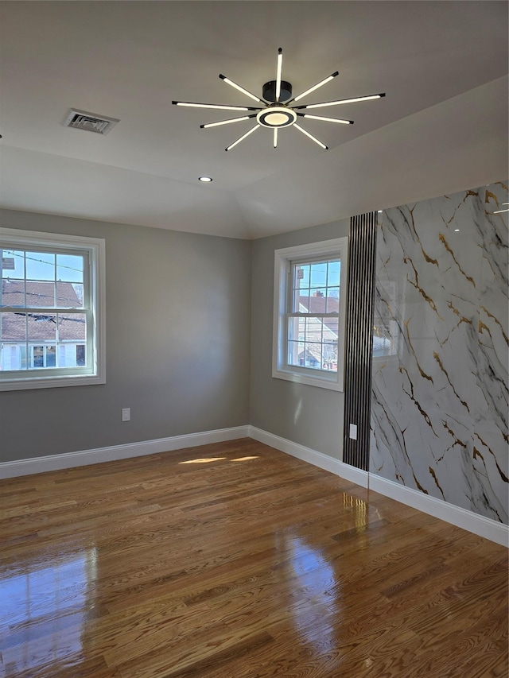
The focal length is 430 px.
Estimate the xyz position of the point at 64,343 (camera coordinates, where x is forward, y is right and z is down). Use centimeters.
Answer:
(407, -178, 4)

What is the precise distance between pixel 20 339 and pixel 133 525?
200cm

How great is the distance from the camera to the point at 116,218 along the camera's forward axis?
13.3 feet

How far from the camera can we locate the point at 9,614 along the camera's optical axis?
81.0 inches

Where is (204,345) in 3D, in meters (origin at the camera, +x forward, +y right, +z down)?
(4.78, -0.55, 0.07)

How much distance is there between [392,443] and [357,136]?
7.47 feet

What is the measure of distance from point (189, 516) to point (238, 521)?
362mm

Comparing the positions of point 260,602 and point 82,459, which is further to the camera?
point 82,459

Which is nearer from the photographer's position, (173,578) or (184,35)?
(184,35)

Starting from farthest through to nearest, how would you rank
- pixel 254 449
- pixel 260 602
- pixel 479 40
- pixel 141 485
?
pixel 254 449, pixel 141 485, pixel 260 602, pixel 479 40

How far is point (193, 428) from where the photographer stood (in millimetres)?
4742

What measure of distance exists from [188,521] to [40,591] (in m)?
1.03

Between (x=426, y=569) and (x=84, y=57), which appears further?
(x=426, y=569)

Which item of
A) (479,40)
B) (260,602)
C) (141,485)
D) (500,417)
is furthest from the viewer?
(141,485)

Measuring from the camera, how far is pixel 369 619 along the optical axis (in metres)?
2.06

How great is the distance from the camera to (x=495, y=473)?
278 cm

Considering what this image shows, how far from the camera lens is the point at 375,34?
5.78 feet

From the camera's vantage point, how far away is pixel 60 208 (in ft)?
12.4

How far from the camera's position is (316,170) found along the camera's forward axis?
3328 millimetres

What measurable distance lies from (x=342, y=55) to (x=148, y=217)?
2.66 m

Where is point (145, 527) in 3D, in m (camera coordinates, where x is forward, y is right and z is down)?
(2.93, -0.74, 1.27)

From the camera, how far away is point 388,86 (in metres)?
2.15

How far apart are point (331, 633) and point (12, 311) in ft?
11.3
